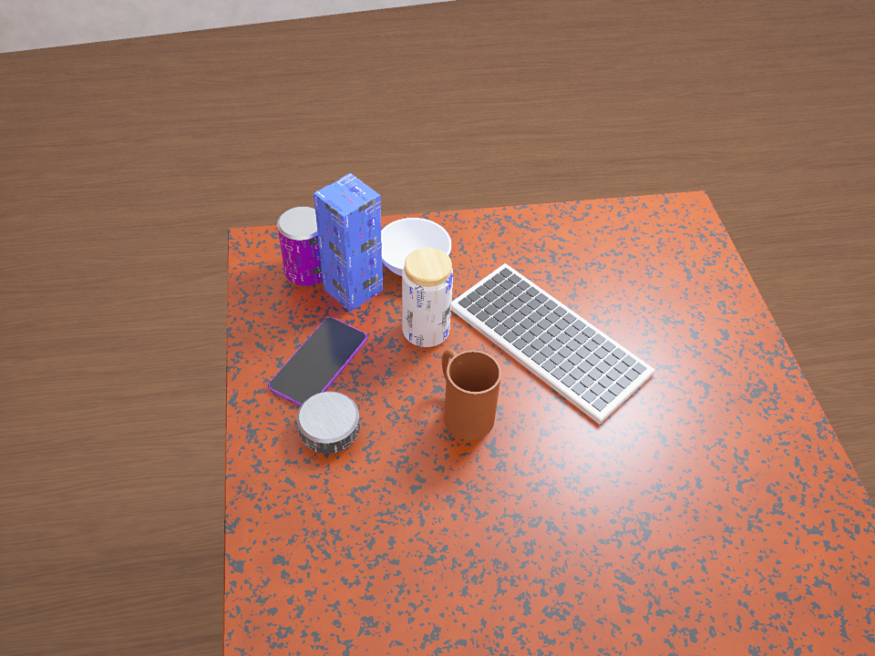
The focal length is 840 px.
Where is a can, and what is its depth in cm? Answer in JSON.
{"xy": [300, 246], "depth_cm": 126.4}
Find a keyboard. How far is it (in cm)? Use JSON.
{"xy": [552, 342], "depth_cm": 125.7}
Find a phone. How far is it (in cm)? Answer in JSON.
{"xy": [317, 361], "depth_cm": 123.1}
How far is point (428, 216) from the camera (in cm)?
145.2
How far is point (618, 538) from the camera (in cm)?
107.2
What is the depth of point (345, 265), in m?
1.23
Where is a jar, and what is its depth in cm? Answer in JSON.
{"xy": [427, 296], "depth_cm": 117.1}
